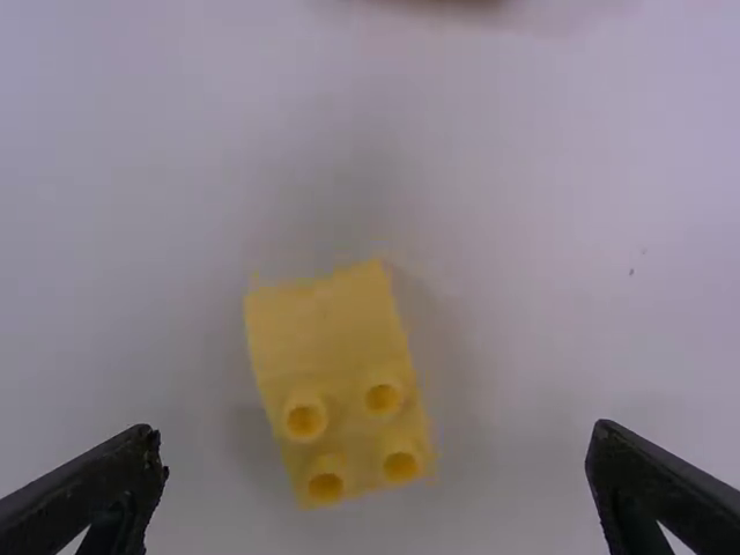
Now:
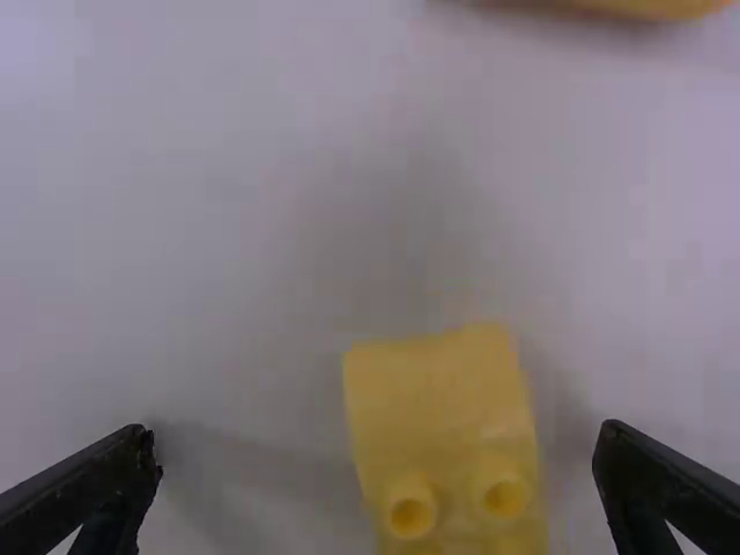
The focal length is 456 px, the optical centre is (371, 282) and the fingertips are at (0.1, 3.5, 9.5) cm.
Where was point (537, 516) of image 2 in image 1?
[418, 414]
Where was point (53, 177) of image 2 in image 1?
out of view
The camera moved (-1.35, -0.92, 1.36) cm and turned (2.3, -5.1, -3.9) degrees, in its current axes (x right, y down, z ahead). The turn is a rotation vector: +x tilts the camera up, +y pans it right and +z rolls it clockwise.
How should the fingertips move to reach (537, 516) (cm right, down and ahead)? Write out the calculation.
Same point in image 1: (418, 414)
Lens distortion: small
Without the rotation = (418, 414) rotated by (-2.3, 5.1, 3.9) degrees = (450, 440)
Shift in x = 450 - 537 = -87 px
Pixels from centre = 450 - 371 = 79 px
Depth = (focal length · move right - pixels from centre · move ahead) / shift = (456 · (-1.35) - 79 · 1.36) / (-87) = (-615.6 - 107.44) / (-87) = -723.04 / (-87) = 8.3 cm
Right of the camera = (x - centre x) · depth / focal length = (537 - 371) · 8.3 / 456 = 3.0 cm
Down from the camera = (y - centre y) · depth / focal length = (516 - 282) · 8.3 / 456 = 4.3 cm
From the fingertips = (right, down, depth) - fingertips = (3.0, 4.3, 8.3) - (0.1, 3.5, 9.5) = (2.9, 0.8, -1.2) cm
If I closed now, would that point be between the fingertips? maybe
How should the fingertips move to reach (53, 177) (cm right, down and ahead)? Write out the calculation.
Same point in image 1: out of view, so can't triangulate
Depth by eye ≈ 8.7 cm
Right of the camera = (x - centre x) · depth / focal length = (53 - 371) · 8.7 / 456 = -6.1 cm
Down from the camera = (y - centre y) · depth / focal length = (177 - 282) · 8.7 / 456 = -2.0 cm
From the fingertips = (right, down, depth) - fingertips = (-6.1, -2.0, 8.7) - (0.1, 3.5, 9.5) = (-6.2, -5.5, -0.8) cm
If I closed now, would that point be between the fingertips? no
